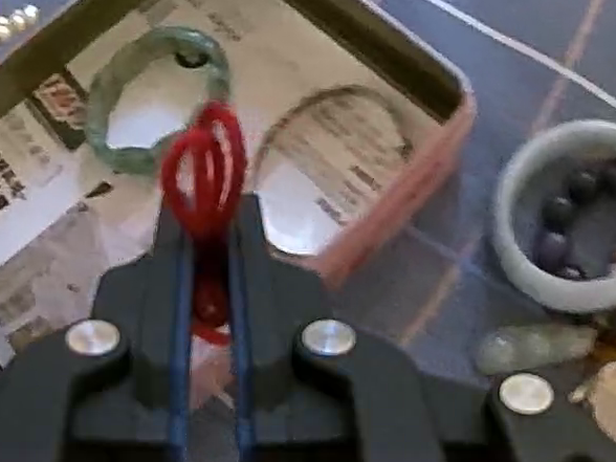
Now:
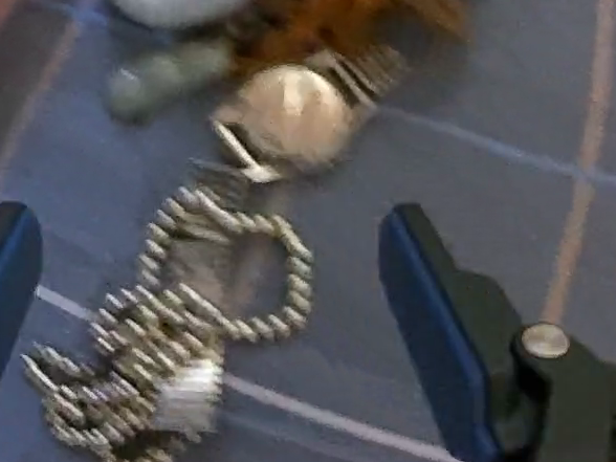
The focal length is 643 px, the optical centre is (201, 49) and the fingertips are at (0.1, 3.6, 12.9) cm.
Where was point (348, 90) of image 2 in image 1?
out of view
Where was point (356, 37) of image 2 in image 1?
out of view
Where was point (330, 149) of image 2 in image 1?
out of view
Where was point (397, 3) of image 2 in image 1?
out of view
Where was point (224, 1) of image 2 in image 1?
[611, 303]
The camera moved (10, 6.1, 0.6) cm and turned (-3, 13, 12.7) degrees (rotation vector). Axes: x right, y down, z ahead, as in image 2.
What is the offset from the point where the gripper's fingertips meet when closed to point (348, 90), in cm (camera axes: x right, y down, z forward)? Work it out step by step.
Same point in image 1: out of view, so can't triangulate
Estimated depth ≈ 19.2 cm
Right of the camera = (x − centre x) × depth ÷ focal length = (348 − 201) × 19.2 ÷ 643 = 4.4 cm
Down from the camera = (y − centre y) × depth ÷ focal length = (90 − 49) × 19.2 ÷ 643 = 1.2 cm
From the fingertips = (right, down, depth) − fingertips = (4.4, 1.2, 19.2) − (0.1, 3.6, 12.9) = (4.3, -2.4, 6.3) cm
Between the fingers? no
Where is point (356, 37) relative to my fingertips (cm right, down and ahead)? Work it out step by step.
Same point in image 1: out of view, so can't triangulate
Estimated depth ≈ 19.1 cm
Right of the camera = (x − centre x) × depth ÷ focal length = (356 − 201) × 19.1 ÷ 643 = 4.6 cm
Down from the camera = (y − centre y) × depth ÷ focal length = (37 − 49) × 19.1 ÷ 643 = -0.4 cm
From the fingertips = (right, down, depth) − fingertips = (4.6, -0.4, 19.1) − (0.1, 3.6, 12.9) = (4.5, -4.0, 6.2) cm
Between the fingers? no
